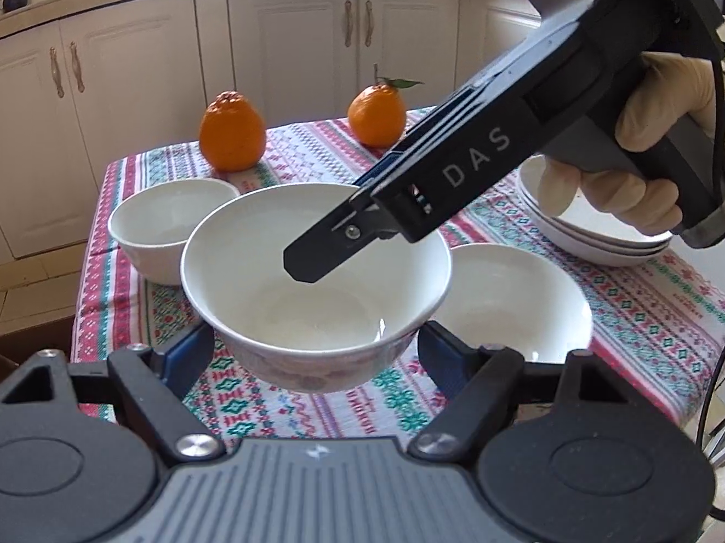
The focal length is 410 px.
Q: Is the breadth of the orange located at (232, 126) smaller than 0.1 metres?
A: Yes
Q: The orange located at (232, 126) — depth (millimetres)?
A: 426 millimetres
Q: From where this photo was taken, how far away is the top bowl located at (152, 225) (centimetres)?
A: 32.4 centimetres
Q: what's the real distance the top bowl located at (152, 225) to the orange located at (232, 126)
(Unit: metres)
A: 0.155 metres
